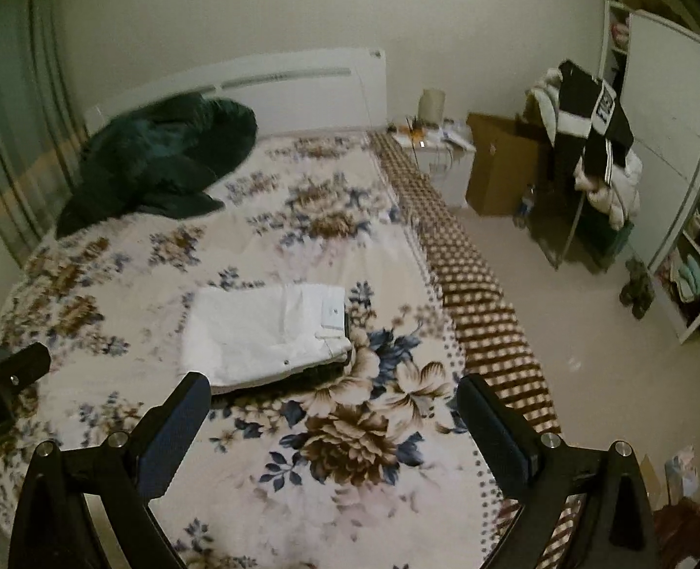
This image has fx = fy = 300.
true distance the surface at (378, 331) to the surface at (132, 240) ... 78.6 cm
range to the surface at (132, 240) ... 74.1 cm
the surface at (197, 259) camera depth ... 68.4 cm
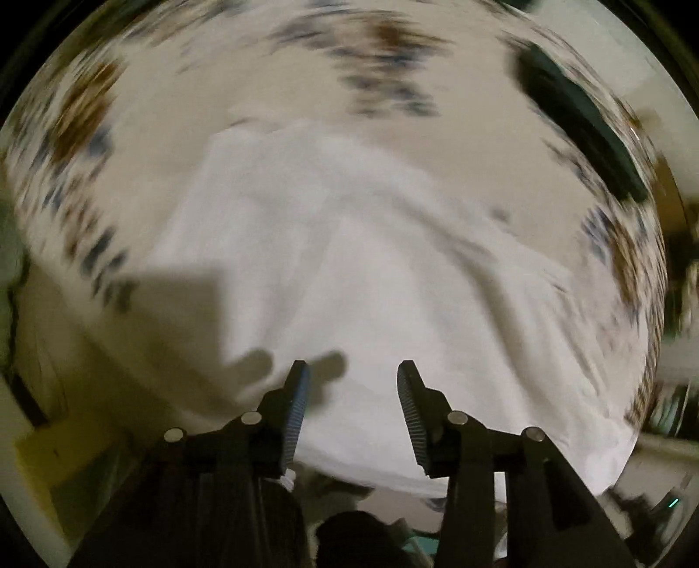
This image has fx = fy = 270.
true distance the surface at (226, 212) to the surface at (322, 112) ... 11.2 cm
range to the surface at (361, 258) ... 18.2 cm
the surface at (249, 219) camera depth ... 16.7 cm
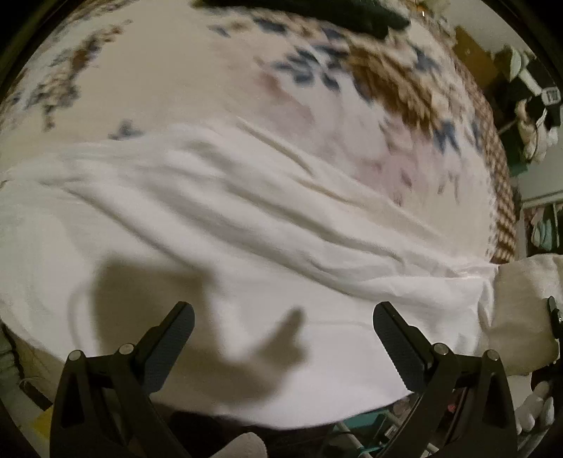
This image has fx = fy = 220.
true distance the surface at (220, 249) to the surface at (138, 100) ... 15.1 cm
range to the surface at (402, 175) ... 19.0 cm
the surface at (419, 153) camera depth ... 19.7 cm
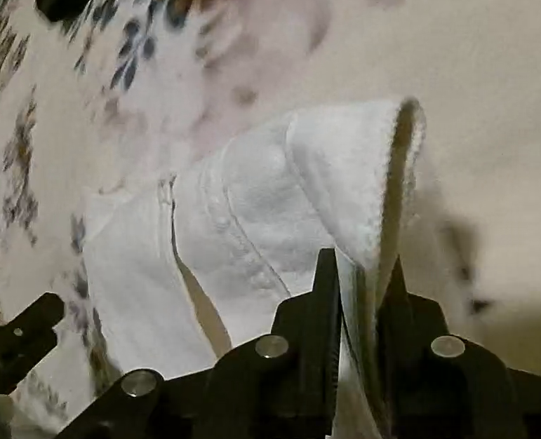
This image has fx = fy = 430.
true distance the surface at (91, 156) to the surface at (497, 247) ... 40.9 cm
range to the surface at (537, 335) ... 16.3 cm
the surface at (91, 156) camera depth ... 44.2 cm
